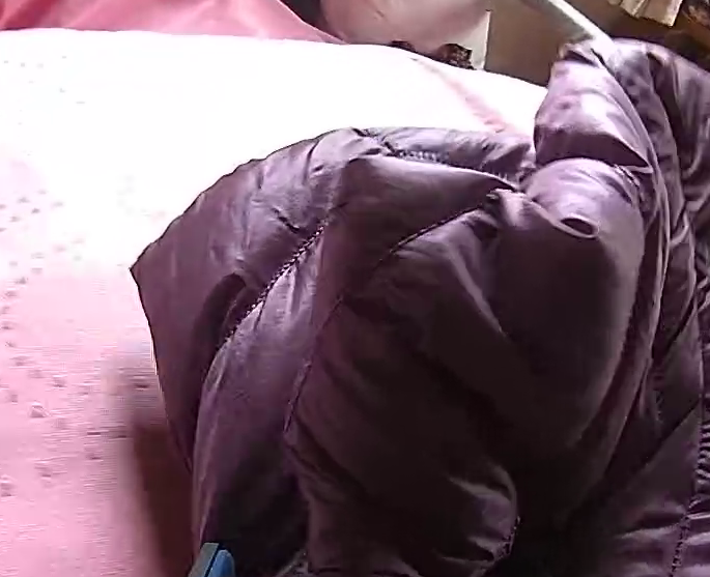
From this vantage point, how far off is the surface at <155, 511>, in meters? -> The depth is 0.147 m.
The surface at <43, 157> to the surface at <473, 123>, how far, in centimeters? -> roughly 23.3 cm
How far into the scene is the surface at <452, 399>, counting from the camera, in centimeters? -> Around 10.3 cm.
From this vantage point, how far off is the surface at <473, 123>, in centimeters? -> Depth: 35.8 cm.
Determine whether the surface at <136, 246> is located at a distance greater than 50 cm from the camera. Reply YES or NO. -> NO
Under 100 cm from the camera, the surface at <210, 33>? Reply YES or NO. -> YES
